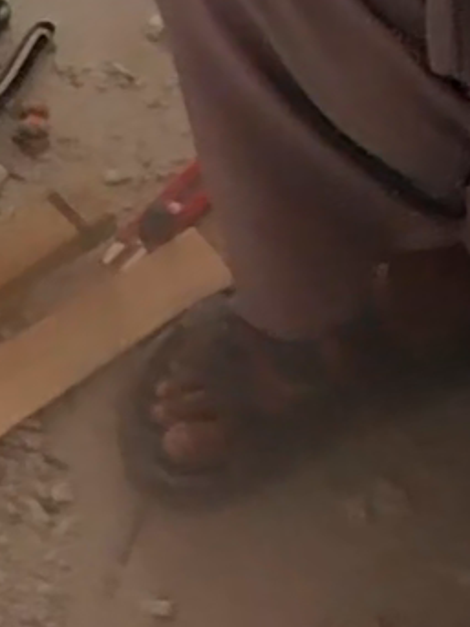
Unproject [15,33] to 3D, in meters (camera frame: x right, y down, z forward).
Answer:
(-0.155, -0.198, 0.789)

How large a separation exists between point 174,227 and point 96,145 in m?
0.09

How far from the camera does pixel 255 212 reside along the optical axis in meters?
0.47

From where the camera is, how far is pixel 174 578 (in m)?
0.66

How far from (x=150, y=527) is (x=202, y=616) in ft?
0.19

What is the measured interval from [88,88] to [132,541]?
12.47 inches

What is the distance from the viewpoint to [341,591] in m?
0.66

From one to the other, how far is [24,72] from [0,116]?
0.138 ft

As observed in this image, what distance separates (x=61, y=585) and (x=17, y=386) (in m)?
0.12

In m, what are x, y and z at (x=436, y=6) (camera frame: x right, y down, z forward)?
(0.056, -0.086, 0.324)

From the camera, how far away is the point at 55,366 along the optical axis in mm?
681

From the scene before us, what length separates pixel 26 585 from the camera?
2.117ft

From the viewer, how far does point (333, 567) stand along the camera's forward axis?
2.197 ft

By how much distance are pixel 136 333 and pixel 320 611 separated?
0.632 ft

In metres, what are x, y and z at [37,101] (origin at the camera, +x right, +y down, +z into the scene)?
(-0.136, -0.146, 0.772)

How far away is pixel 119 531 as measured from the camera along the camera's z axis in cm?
66.5

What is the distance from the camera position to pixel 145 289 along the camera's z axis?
0.71 meters

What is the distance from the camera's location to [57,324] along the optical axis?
0.69 meters
